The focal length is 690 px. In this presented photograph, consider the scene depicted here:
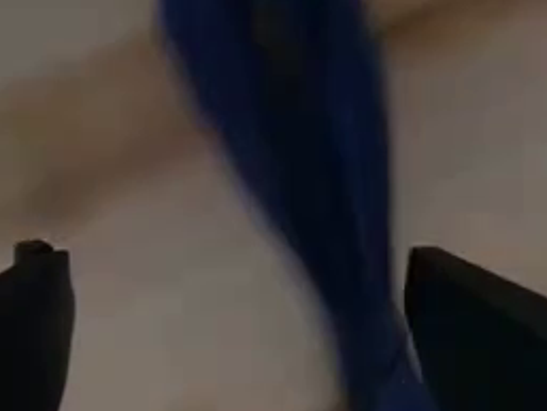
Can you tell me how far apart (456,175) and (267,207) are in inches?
1.48

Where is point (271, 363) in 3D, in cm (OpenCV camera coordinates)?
(-0.1, 3.1, 14.1)

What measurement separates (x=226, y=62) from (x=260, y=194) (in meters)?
0.021

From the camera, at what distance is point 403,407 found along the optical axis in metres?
0.138

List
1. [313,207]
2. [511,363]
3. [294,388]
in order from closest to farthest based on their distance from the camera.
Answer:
1. [511,363]
2. [313,207]
3. [294,388]

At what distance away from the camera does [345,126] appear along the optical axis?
0.097m

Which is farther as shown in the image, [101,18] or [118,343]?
[118,343]

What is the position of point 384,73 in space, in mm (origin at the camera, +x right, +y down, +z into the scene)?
(17, -20, 108)

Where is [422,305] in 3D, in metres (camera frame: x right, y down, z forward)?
(0.021, 0.014, 0.104)

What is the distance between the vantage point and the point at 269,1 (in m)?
0.086

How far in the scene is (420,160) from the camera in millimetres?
119

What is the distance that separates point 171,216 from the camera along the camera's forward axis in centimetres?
11.6

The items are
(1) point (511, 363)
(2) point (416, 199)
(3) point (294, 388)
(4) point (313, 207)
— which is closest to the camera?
(1) point (511, 363)

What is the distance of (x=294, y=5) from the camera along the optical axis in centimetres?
8.7

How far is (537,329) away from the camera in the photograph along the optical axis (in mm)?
81

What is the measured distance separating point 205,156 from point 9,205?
33 millimetres

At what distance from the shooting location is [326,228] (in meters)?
0.107

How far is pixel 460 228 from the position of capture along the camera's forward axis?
13.0 centimetres

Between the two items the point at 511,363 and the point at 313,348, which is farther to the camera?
the point at 313,348

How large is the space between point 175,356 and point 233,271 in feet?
0.077

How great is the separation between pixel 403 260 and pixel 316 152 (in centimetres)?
3.9

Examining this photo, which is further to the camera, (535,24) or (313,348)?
(313,348)
